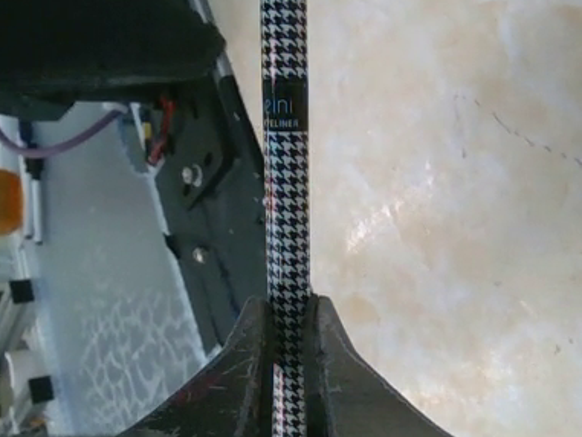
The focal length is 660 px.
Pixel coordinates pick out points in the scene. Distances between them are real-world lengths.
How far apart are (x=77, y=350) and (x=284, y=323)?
0.581 meters

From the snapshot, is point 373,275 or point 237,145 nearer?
point 373,275

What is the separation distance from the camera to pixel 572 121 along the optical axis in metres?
0.204

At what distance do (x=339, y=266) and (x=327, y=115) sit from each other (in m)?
0.071

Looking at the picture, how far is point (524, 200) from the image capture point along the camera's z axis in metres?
0.221

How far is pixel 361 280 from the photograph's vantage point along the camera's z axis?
0.975ft

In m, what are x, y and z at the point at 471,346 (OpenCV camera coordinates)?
(0.068, 0.048, 0.246)

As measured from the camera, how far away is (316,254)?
324 millimetres

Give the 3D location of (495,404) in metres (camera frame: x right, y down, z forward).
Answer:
(0.075, 0.068, 0.239)

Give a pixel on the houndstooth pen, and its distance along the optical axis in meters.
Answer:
[281, 126], 0.137 meters

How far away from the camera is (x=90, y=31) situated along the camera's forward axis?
160 millimetres

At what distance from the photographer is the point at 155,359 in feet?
1.609

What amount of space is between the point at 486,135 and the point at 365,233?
0.257ft

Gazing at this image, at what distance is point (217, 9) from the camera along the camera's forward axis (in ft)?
1.271

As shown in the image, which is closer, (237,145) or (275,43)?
(275,43)

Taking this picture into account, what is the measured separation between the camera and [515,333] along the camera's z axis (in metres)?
0.229

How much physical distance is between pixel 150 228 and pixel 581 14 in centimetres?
34.6

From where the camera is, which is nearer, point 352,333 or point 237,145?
point 352,333
